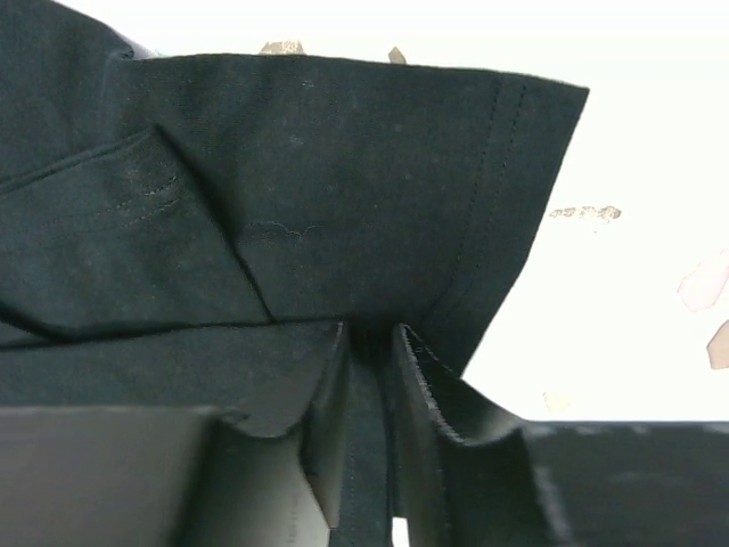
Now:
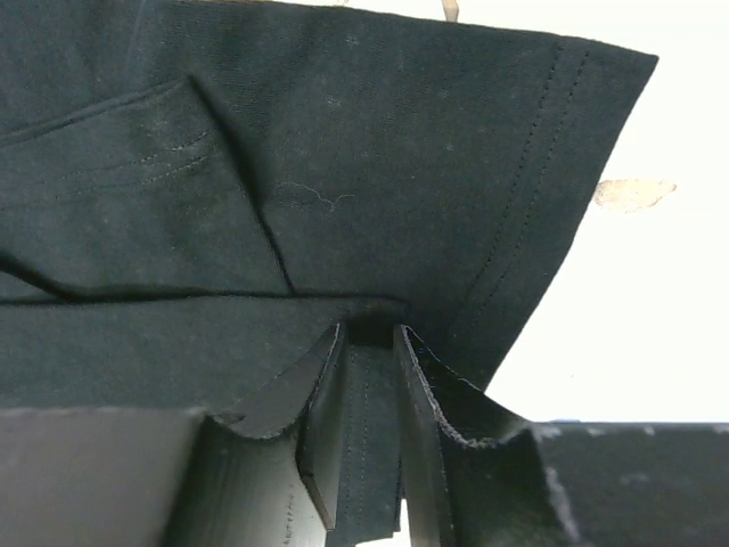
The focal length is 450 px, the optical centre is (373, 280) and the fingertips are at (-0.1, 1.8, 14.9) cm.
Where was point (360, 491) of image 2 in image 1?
[351, 510]
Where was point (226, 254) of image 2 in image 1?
[205, 289]
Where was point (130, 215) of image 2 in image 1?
[111, 257]
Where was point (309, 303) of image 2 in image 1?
[287, 329]
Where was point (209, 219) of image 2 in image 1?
[186, 256]
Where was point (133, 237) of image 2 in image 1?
[116, 277]
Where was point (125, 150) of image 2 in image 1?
[101, 198]
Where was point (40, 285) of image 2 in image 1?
[28, 328]
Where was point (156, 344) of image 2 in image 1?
[144, 379]
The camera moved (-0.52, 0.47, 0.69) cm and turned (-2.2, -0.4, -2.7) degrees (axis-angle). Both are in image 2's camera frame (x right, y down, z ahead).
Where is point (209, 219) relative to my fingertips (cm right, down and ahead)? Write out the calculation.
In image 1: (186, 256)
Lens distortion: too large to triangulate
Estimated depth ≈ 13.9 cm
Right of the camera = (x − centre x) × depth / focal length = (209 − 373) × 13.9 / 450 = -5.1 cm
Down from the camera = (y − centre y) × depth / focal length = (219 − 280) × 13.9 / 450 = -1.9 cm
Offset = (right, down, depth) − fingertips = (-5.1, -1.9, 13.9) − (-0.1, 1.8, 14.9) = (-5.0, -3.7, -1.0) cm
If I closed now, would that point be between the fingertips? no
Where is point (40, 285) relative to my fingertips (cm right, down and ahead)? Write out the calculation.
In image 1: (28, 328)
Lens distortion: small
With the camera's turn undone = (28, 328) rotated by (2.2, 0.4, 2.7) degrees = (32, 294)
Shift in y = 294 − 285 = 9 px, too small to triangulate
Estimated depth ≈ 16.3 cm
Right of the camera ≈ -12.3 cm
Down from the camera ≈ 0.2 cm
Offset = (right, down, depth) − fingertips = (-12.3, 0.2, 16.3) − (-0.1, 1.8, 14.9) = (-12.2, -1.6, 1.4) cm
If I closed now, would that point be between the fingertips? no
